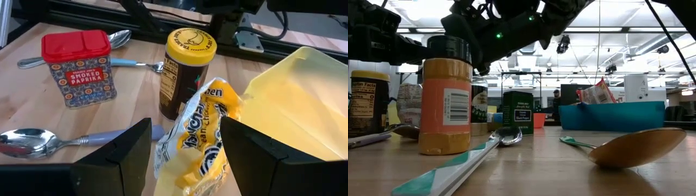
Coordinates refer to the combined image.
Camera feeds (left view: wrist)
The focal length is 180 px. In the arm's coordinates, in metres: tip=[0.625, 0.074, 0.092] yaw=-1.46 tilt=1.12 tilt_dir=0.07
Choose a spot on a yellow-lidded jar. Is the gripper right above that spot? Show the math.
Yellow-lidded jar: at (182, 71)
Going straight down, the gripper lands at: (186, 141)
Gap right in the image ≈ 0.000 m
Gap up in the image ≈ 0.075 m
Image right, in the arm's axes = (cos(yaw), sin(yaw)) = (cos(-1.46), sin(-1.46)) = (0.111, -0.994)
Image up, in the arm's axes = (-sin(yaw), cos(yaw)) = (0.994, 0.111)
Move = gap right * image right + gap up * image up = 0.000 * (0.111, -0.994) + 0.075 * (0.994, 0.111) = (0.075, 0.008) m
New position = tip + move = (0.625, 0.074) + (0.075, 0.008) = (0.700, 0.082) m
Distance to move = sqrt(0.075^2 + 0.008^2) = 0.075 m
Lined up (within 0.02 m)? 0.075 >= 0.02, so no
